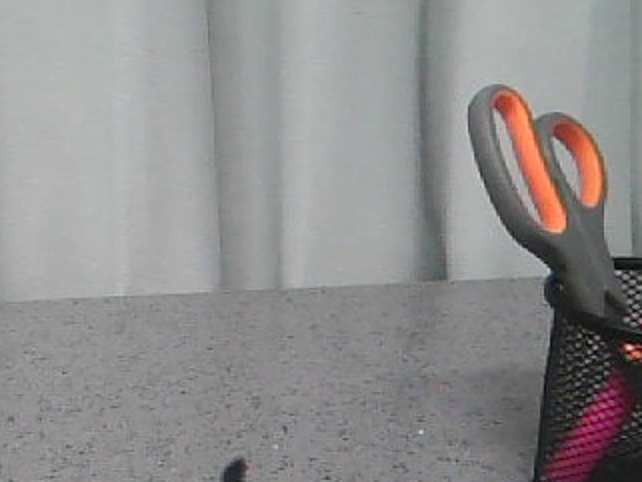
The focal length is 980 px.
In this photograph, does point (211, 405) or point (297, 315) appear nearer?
point (211, 405)

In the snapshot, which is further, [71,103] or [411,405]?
[71,103]

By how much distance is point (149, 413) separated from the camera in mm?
481

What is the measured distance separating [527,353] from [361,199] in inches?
5.89

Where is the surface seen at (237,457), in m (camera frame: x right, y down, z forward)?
(-0.038, 0.099, 0.447)

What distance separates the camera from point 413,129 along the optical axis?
2.163ft

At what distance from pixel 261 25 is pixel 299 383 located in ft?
0.754

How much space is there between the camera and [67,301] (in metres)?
0.616

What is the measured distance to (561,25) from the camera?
24.66 inches

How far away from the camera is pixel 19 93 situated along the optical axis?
591 mm

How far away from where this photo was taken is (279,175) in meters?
0.644

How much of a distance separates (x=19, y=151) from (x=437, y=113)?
0.269 meters

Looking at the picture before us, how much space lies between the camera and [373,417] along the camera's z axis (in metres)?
0.490

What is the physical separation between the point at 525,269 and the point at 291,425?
270 millimetres

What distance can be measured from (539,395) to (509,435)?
0.160 ft

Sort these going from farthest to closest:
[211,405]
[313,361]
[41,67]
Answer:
[41,67], [313,361], [211,405]

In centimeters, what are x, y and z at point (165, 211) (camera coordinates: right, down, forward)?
(-9.8, -1.9, 61.5)

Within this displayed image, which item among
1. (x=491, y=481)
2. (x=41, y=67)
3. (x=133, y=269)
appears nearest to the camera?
(x=491, y=481)

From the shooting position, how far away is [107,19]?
0.581m

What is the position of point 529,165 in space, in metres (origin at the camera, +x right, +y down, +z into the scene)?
(0.082, -0.030, 0.410)

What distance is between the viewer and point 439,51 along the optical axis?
646 mm

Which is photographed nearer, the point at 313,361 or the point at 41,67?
the point at 313,361

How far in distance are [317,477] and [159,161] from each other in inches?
9.73
